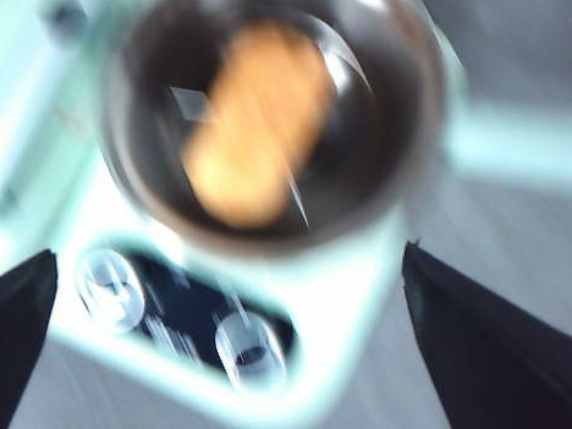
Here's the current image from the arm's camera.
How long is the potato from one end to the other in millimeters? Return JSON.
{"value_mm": 93}
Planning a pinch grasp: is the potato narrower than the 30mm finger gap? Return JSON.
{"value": false}
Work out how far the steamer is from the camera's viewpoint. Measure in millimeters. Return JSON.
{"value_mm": 245}
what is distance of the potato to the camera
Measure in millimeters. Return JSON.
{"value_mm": 244}
